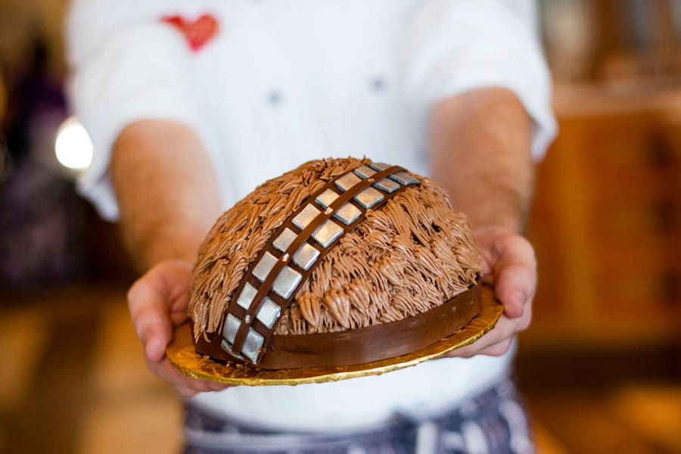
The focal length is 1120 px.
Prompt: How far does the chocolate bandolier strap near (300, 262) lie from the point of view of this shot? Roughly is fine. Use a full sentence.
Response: The chocolate bandolier strap near (300, 262) appears at a camera distance of 78 centimeters.

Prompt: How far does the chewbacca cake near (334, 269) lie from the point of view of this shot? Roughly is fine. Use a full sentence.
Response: The chewbacca cake near (334, 269) appears at a camera distance of 79 centimeters.

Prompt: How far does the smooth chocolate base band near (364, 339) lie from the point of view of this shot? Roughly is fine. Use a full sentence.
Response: The smooth chocolate base band near (364, 339) appears at a camera distance of 78 centimeters.

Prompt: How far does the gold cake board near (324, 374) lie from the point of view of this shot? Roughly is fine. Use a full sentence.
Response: The gold cake board near (324, 374) appears at a camera distance of 76 centimeters.

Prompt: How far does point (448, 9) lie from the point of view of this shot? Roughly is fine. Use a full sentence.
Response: Point (448, 9) appears at a camera distance of 110 centimeters.

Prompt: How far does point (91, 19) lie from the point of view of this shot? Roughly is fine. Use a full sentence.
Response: Point (91, 19) appears at a camera distance of 115 centimeters.

